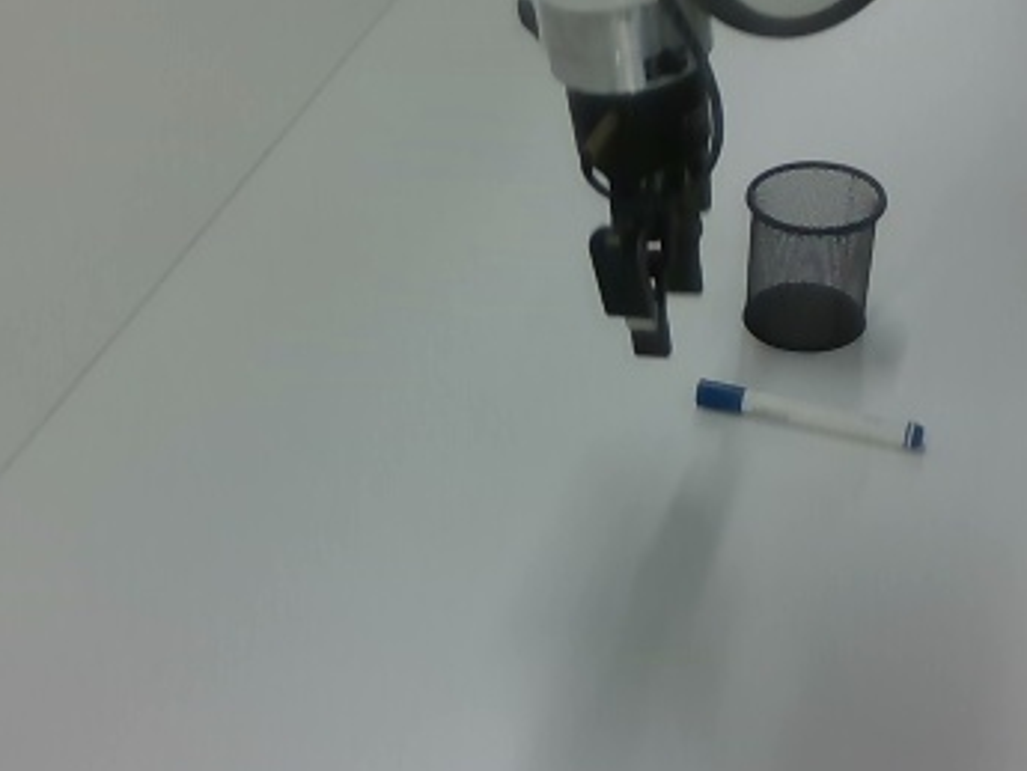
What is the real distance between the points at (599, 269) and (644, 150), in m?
0.07
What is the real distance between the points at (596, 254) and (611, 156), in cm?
5.3
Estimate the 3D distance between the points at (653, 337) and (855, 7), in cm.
26.2
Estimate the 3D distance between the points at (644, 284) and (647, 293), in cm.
0.8
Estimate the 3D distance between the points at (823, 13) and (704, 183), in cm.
25.9
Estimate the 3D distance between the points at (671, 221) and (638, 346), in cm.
7.9
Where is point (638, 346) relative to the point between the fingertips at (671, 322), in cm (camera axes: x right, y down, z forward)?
-2.4, 1.5, -3.6
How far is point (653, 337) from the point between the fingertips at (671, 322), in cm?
4.9
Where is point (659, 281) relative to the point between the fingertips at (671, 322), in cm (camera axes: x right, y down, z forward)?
-1.7, -2.1, -6.4
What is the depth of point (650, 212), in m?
0.98
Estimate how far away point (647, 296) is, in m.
0.99
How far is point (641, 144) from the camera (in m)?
0.96
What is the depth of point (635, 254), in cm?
96.3
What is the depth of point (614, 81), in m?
0.93
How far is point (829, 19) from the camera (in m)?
0.81
